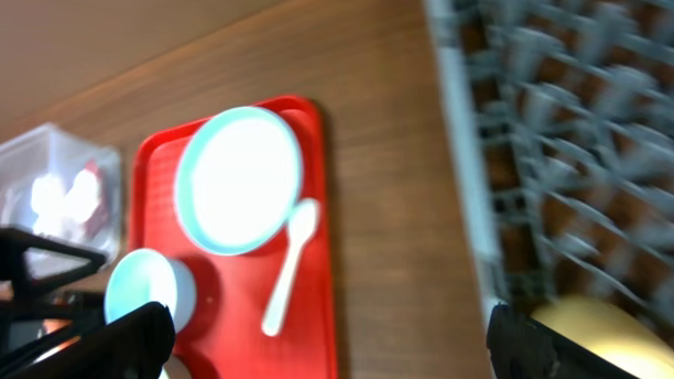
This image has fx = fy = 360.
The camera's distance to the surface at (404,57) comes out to 0.403 m.
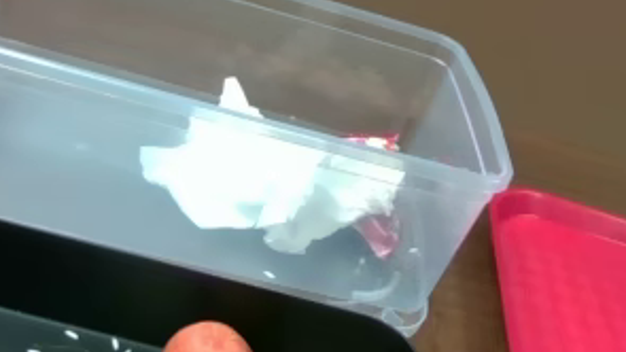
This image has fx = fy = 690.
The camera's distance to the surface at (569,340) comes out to 0.390 m.
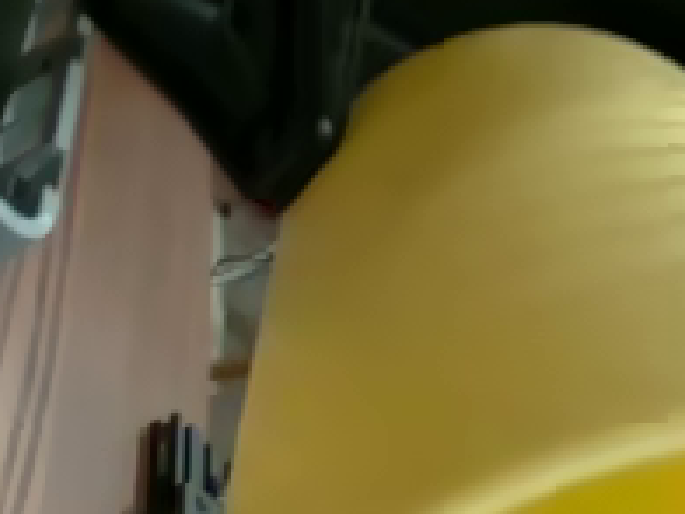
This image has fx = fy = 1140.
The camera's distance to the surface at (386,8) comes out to 0.193 m.
